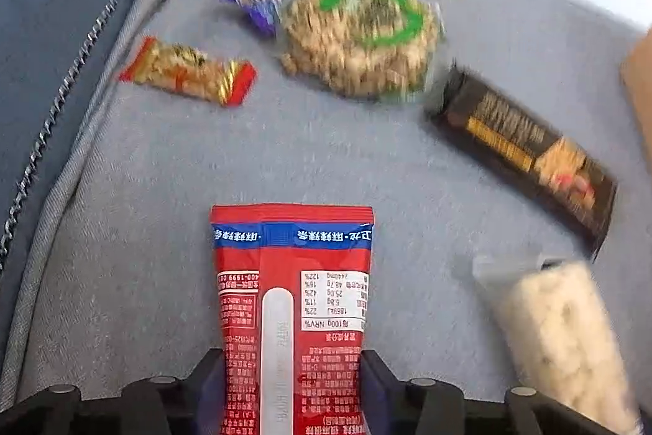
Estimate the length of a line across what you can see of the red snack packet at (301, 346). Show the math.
Physical span ≈ 4.5 cm
Edges: (225, 346), (360, 346)
Span in the image = 360 - 225 = 135 px
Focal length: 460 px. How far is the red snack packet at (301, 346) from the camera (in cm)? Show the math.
Depth = focal length · physical span / span in the image = 460 · 4.5 / 135 = 15.3 cm
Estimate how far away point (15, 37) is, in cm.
13.8
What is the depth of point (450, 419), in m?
0.083
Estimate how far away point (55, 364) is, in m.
0.160
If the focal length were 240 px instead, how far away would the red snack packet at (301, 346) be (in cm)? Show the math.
Depth = focal length · physical span / span in the image = 240 · 4.5 / 135 = 8.0 cm
